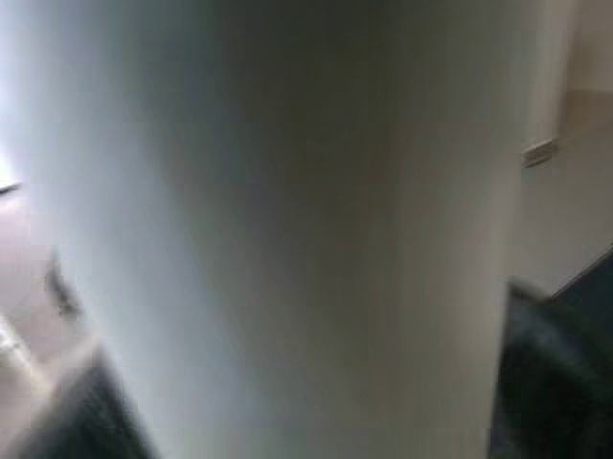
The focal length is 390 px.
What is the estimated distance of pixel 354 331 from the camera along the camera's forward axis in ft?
0.334

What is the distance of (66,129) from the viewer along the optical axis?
70 mm

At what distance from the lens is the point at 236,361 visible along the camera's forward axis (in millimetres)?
101

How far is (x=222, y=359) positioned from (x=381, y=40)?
8.5 centimetres

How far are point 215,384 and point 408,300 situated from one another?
5.7 centimetres

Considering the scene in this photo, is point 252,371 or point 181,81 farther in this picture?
point 252,371

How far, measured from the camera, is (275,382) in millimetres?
102

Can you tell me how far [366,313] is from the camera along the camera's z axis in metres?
0.102

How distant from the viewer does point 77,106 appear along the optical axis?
65 millimetres

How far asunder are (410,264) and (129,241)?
0.236ft

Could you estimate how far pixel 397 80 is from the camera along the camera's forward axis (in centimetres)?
4.9

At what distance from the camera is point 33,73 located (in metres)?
0.073

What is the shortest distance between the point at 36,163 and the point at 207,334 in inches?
2.20

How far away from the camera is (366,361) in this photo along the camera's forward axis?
4.12 inches

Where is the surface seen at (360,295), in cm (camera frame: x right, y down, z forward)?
(1.4, 1.8, 10.0)

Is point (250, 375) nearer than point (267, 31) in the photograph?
No

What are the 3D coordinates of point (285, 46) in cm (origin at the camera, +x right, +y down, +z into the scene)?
(-0.2, -2.2, 4.7)

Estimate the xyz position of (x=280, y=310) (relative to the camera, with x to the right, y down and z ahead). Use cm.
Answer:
(-0.6, 2.2, 9.7)

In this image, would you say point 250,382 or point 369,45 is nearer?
point 369,45

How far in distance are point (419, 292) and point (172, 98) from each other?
0.271 ft

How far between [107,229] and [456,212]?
8.6 centimetres
